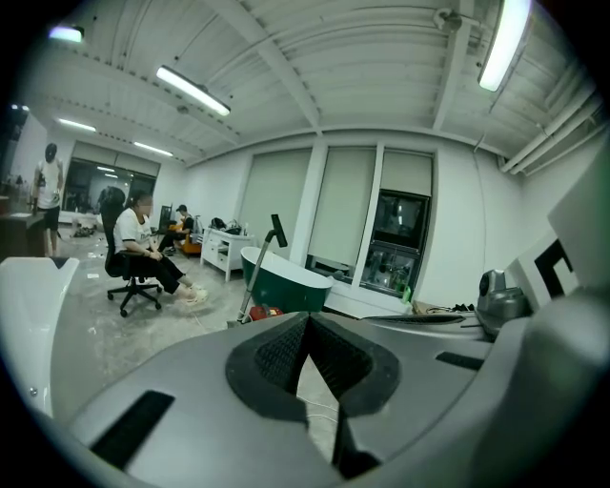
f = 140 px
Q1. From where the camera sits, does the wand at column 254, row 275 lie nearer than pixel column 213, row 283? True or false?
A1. true

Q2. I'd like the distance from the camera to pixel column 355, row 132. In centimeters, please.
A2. around 181.3 centimeters

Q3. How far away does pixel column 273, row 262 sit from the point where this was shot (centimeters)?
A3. around 209.6 centimeters

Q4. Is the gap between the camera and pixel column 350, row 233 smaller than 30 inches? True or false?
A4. false

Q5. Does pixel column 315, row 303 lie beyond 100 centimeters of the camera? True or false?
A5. true

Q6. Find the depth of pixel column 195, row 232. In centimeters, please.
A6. around 278.2 centimeters

